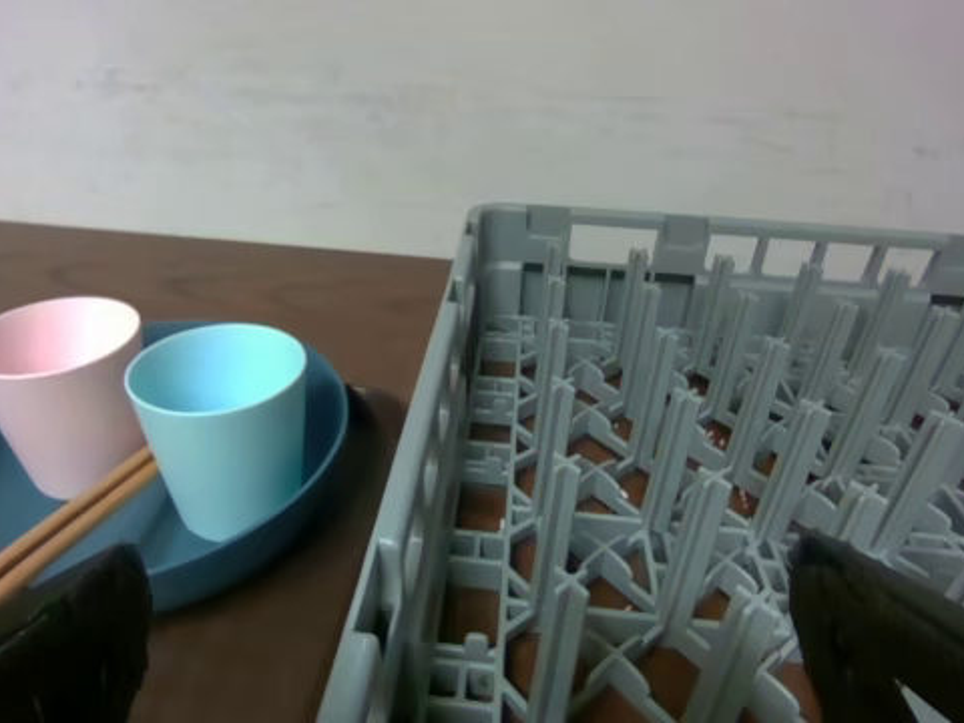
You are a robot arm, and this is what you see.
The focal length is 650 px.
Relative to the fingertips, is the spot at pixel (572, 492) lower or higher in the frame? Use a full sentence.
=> The spot at pixel (572, 492) is higher in the frame.
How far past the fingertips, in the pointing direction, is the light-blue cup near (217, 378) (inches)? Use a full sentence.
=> Looking down the gripper's axis, the fingertips are behind the light-blue cup near (217, 378) by 8.2 inches.
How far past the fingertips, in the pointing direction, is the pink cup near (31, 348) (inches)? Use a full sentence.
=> Looking down the gripper's axis, the fingertips are behind the pink cup near (31, 348) by 8.6 inches.
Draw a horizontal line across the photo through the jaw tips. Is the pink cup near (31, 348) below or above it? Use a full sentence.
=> The pink cup near (31, 348) appears above the jaw tips in the photo.
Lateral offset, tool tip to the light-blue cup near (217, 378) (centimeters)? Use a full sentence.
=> The TCP must translate sideways to align with the light-blue cup near (217, 378), by 11.6 centimeters to the left.
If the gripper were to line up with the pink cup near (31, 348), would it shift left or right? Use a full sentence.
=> Relative to my fingers, the pink cup near (31, 348) is on my left.
